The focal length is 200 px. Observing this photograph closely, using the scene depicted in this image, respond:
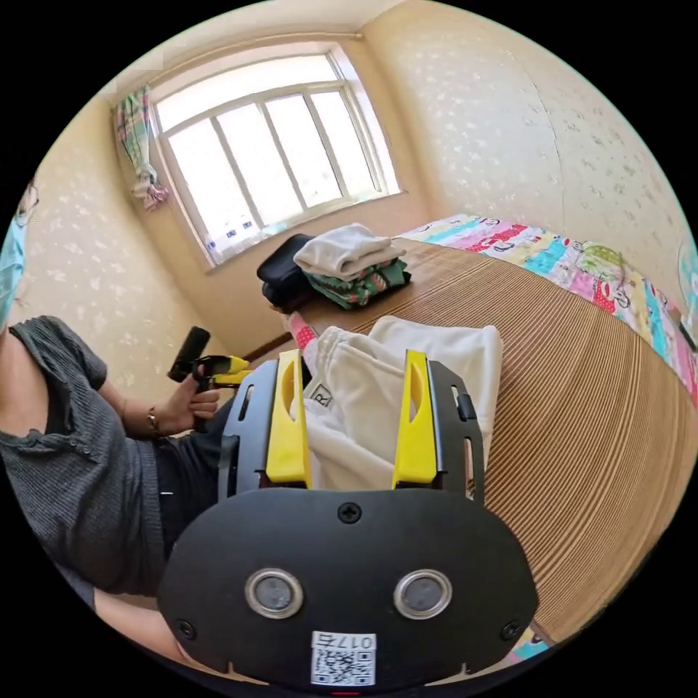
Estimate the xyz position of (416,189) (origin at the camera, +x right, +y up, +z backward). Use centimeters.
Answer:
(64.5, 162.1, -152.6)

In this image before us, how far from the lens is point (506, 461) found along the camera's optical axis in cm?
25.5

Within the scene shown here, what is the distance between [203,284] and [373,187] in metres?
1.784

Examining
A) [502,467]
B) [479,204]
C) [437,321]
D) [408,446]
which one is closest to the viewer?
[408,446]

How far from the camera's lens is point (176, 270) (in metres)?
1.197

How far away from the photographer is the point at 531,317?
43.8 centimetres

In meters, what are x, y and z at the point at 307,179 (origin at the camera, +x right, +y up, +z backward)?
(-0.373, 1.545, -1.359)

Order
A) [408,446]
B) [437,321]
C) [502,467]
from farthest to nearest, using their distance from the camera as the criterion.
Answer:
1. [437,321]
2. [502,467]
3. [408,446]

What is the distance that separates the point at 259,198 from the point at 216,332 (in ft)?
4.038

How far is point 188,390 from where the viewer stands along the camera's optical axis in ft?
0.993

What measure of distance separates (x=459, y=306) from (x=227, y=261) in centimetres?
166.9

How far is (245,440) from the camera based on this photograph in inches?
2.68

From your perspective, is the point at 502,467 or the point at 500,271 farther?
the point at 500,271

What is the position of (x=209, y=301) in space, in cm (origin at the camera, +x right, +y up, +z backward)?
(-119.8, 46.7, -144.8)

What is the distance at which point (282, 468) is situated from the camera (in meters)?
0.061

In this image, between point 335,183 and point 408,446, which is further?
point 335,183

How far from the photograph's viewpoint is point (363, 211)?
1526 mm

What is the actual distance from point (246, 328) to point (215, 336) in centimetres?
30.1

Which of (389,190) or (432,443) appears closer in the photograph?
(432,443)

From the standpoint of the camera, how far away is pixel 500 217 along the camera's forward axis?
42.40 inches

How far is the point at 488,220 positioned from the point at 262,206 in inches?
71.26

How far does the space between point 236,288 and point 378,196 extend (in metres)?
1.477

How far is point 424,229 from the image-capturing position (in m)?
1.249
